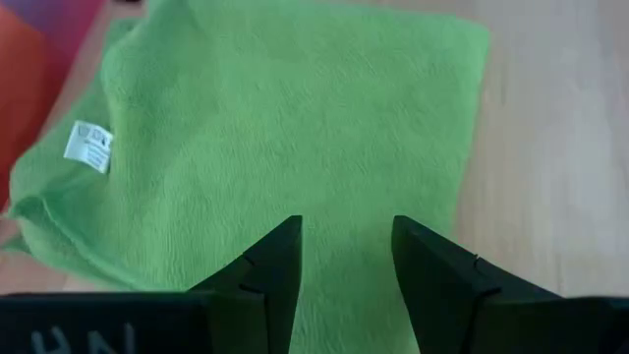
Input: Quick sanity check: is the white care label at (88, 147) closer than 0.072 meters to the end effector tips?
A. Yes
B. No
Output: B
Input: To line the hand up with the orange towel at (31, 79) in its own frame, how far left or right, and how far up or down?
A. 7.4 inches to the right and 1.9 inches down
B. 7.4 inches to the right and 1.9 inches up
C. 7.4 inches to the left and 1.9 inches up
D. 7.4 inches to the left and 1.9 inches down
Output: C
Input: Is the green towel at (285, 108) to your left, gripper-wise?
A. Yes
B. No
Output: A
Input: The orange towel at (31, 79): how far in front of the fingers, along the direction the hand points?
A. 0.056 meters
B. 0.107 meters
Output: B
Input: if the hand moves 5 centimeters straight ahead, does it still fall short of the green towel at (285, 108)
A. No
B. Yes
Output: B
